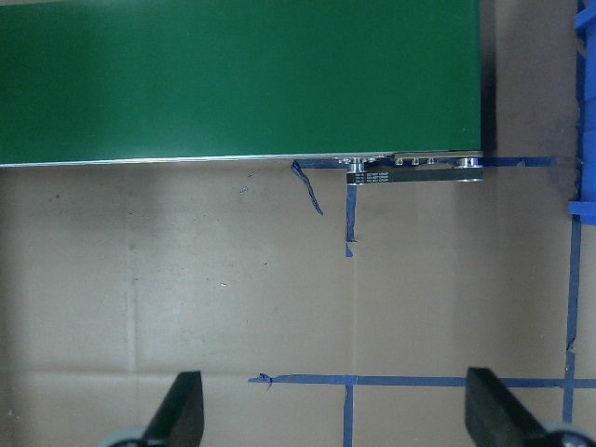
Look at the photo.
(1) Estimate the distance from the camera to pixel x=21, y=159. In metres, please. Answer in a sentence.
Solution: The camera is separated from pixel x=21, y=159 by 0.415 m.
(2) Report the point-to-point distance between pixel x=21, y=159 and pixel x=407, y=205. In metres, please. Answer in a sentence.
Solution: From pixel x=21, y=159 to pixel x=407, y=205 it is 0.389 m.
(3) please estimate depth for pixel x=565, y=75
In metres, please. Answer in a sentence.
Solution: Relative to the camera, pixel x=565, y=75 sits at a depth of 0.450 m.
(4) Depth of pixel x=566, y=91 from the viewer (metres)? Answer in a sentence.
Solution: The depth at pixel x=566, y=91 is 0.451 m.
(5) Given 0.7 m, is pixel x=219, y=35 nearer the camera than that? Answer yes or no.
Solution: Yes.
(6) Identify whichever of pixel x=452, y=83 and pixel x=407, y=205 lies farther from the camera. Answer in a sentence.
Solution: Of pixel x=452, y=83 and pixel x=407, y=205, the more remote from the camera is pixel x=407, y=205.
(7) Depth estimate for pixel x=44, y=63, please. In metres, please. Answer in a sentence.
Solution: In this image, the depth of pixel x=44, y=63 is roughly 0.411 m.
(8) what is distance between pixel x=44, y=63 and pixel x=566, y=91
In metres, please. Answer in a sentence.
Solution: distance from pixel x=44, y=63 to pixel x=566, y=91 is roughly 0.524 m
